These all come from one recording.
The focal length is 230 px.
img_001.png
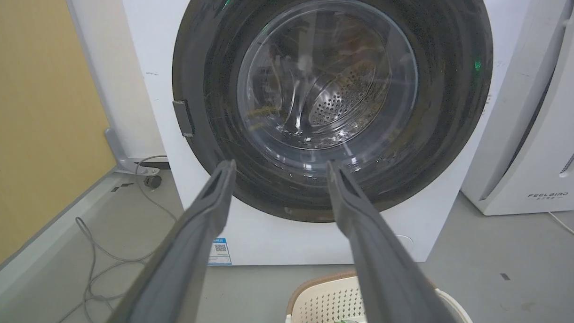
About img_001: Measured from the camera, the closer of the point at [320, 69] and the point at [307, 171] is the point at [320, 69].
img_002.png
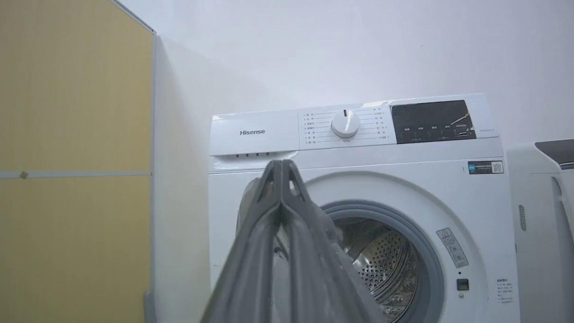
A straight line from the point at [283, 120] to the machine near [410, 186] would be twenty-nine centimetres long.
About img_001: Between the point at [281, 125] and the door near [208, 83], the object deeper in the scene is the point at [281, 125].
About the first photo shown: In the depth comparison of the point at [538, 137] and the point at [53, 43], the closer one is the point at [538, 137].
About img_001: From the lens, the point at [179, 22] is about thirty-three centimetres away.
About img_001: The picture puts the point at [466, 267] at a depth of sixty-three centimetres.
